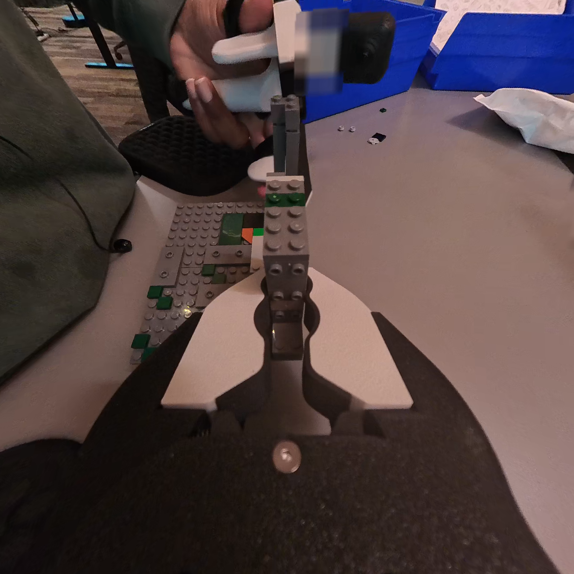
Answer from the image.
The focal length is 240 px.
[INFO] the spot at pixel (321, 372) range from camera: 71 mm
[INFO] d(the spot at pixel (109, 259), the spot at pixel (90, 77)): 3077 mm
[INFO] distant one of the spot at pixel (218, 153), the spot at pixel (330, 500): The spot at pixel (218, 153)
[INFO] deeper object, the spot at pixel (432, 163) vs the spot at pixel (90, 77): The spot at pixel (90, 77)
[INFO] distance camera to the spot at pixel (191, 129): 336 mm
[INFO] the spot at pixel (109, 259) observed depth: 232 mm
[INFO] d(the spot at pixel (321, 372), the spot at pixel (330, 500)): 31 mm
